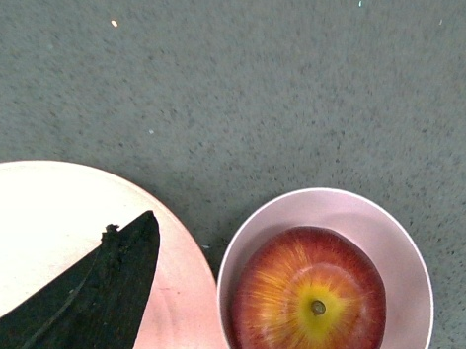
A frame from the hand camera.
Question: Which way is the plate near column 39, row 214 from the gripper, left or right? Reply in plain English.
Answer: With the gripper as reference, the plate near column 39, row 214 sits to the left.

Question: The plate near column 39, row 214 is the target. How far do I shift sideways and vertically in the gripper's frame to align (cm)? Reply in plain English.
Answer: The alignment correction needed for the plate near column 39, row 214 in the gripper's own frame is 15.9 centimetres to the left and 8.3 centimetres down.

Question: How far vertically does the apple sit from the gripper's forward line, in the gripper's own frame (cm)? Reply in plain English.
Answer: In the end effector frame, the vertical misalignment between the approach axis and the apple is 8.3 centimetres down.

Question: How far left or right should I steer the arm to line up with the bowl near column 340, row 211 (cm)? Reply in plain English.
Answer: To line the gripper up with the bowl, it needs to move 2.5 centimetres to the right.

